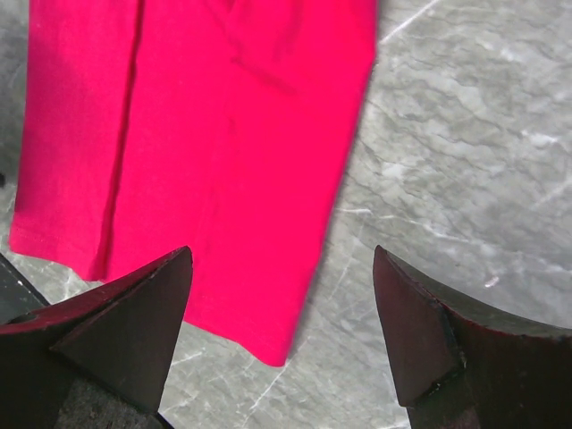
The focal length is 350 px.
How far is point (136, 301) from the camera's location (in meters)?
0.10

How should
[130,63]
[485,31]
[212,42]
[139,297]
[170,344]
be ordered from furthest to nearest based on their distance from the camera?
[130,63]
[212,42]
[485,31]
[170,344]
[139,297]

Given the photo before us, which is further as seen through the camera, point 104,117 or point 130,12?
point 104,117

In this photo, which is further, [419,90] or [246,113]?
[246,113]

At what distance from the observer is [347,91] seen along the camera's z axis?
0.21 meters

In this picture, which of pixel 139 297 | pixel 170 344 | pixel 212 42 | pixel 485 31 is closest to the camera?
pixel 139 297

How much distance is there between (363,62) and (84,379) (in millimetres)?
196

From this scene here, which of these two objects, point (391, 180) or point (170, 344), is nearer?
point (170, 344)

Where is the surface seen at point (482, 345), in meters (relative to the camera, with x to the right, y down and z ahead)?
(0.034, 0.024, 0.062)

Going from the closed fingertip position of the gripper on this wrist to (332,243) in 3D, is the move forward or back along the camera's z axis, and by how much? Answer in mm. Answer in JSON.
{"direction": "forward", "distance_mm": 84}

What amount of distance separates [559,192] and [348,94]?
0.13 meters

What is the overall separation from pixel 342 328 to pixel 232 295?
0.273 ft

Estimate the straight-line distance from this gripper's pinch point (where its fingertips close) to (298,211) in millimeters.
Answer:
87

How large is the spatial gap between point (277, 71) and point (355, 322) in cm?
17.2

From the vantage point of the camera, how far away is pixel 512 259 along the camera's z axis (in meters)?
0.20

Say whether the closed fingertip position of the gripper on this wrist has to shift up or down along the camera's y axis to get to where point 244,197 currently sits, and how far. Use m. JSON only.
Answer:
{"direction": "up", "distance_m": 0.029}

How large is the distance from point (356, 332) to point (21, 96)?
333mm

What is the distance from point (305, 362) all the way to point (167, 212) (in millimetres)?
152

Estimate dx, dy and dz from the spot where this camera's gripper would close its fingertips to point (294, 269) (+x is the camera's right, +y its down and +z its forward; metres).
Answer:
(0.006, 0.020, 0.092)

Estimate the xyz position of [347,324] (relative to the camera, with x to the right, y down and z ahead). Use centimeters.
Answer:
(3.7, 7.7, 24.1)

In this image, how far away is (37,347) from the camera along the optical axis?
2.40 inches

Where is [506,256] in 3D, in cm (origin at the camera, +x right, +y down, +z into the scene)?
(12.3, 2.5, 20.2)

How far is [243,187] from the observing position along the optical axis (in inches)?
9.57

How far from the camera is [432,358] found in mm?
84

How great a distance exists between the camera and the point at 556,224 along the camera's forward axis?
0.19m

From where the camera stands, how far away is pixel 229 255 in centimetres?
25.7

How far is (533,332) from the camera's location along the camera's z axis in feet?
0.21
